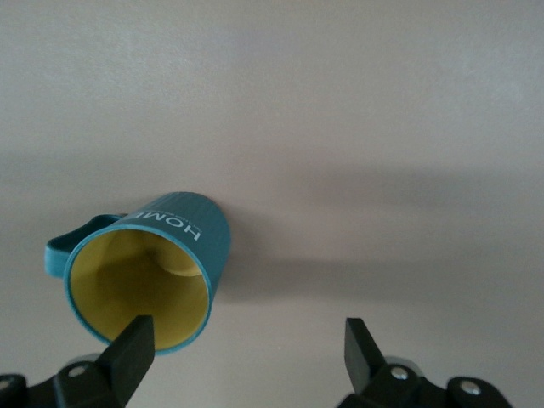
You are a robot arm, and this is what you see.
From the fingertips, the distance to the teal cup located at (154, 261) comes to 14.8 cm.
